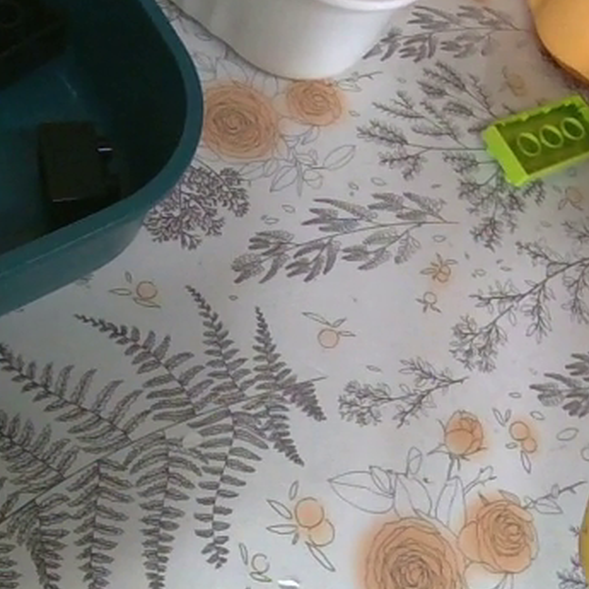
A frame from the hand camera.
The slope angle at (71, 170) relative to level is 4°.
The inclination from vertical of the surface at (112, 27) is 6°.
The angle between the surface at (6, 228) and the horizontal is 1°.
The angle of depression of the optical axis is 60°.
